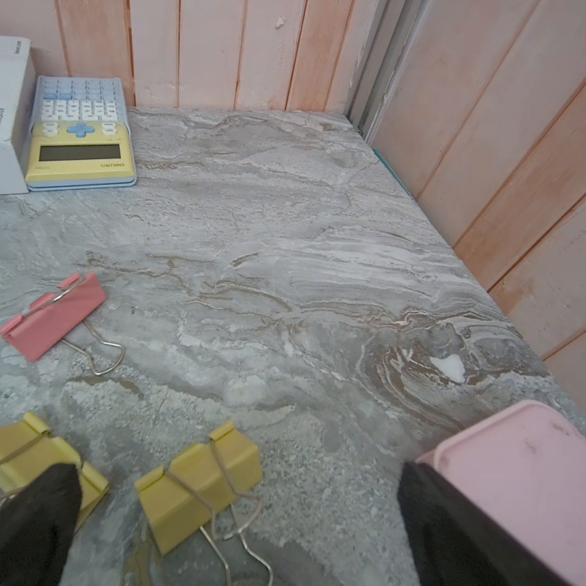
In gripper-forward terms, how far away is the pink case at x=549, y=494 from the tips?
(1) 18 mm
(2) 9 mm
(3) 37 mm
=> 3
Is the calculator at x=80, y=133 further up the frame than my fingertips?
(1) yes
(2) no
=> 1
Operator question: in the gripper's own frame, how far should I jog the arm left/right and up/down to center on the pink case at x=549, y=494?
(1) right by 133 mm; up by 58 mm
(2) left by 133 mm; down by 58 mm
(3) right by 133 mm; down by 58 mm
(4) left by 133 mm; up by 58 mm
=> 3
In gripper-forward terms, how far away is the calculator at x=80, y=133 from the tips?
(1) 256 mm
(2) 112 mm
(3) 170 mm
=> 1
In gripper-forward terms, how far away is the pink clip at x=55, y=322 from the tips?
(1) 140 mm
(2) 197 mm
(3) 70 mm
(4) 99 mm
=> 4
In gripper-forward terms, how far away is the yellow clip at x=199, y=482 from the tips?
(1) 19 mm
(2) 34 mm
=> 2
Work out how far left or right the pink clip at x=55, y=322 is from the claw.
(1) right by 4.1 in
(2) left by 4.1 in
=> 2
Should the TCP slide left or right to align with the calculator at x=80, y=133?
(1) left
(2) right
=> 1
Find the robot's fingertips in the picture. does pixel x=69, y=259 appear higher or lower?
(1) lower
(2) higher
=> 2
